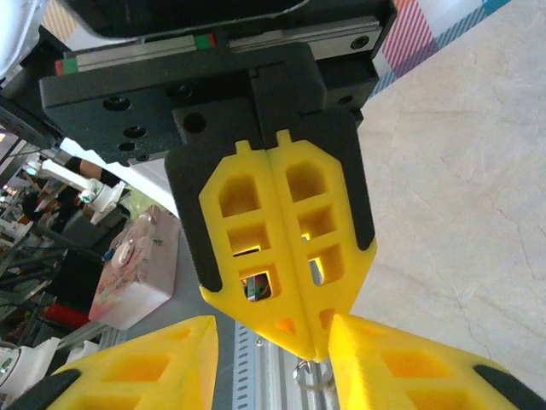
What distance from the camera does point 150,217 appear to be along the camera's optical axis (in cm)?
77.5

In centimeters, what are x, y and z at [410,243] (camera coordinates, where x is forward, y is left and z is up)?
(40.5, -17.2, -4.5)

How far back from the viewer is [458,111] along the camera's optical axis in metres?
0.469

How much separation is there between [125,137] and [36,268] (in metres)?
3.789

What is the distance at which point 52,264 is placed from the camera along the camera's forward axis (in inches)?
123.91

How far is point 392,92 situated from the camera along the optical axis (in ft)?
1.950

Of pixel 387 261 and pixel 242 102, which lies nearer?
pixel 242 102

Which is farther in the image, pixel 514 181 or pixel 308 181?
pixel 514 181

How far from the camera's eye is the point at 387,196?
47.0cm

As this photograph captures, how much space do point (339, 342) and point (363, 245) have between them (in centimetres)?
2.7

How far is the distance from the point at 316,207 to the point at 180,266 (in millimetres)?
696

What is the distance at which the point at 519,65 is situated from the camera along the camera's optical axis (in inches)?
17.49

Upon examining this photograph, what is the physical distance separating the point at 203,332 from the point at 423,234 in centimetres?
37.8

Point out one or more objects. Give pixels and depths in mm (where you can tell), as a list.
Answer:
- padlock (258,286)
- desk (478,171): 398 mm
- small metal ring (307,382)

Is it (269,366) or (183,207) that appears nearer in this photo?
(183,207)

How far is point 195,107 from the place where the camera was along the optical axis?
92 millimetres

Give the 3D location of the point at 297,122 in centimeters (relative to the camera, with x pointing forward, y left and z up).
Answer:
(9.0, -0.8, 2.2)

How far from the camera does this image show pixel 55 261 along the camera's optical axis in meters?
3.154
